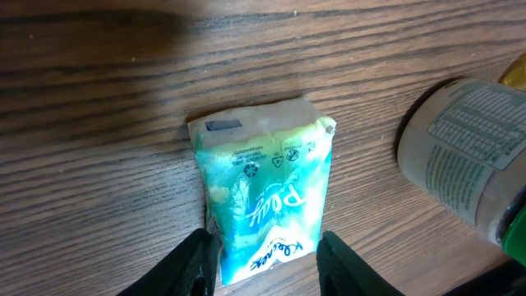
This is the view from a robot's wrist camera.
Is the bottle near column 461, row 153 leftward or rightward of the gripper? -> right
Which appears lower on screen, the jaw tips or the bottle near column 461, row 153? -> the jaw tips
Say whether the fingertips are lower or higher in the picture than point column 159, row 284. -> higher
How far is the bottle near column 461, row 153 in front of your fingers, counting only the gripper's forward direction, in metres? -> 0.034 m
